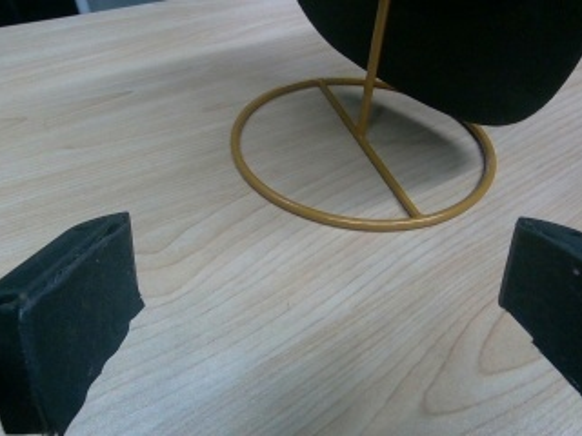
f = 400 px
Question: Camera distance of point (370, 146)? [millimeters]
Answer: 241 mm

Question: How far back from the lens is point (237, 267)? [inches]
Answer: 7.0 in

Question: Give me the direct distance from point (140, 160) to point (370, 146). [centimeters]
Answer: 13.8 cm

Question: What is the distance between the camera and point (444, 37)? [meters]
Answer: 0.188 m

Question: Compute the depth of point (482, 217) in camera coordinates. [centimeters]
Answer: 20.5 cm

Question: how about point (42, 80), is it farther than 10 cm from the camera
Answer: yep

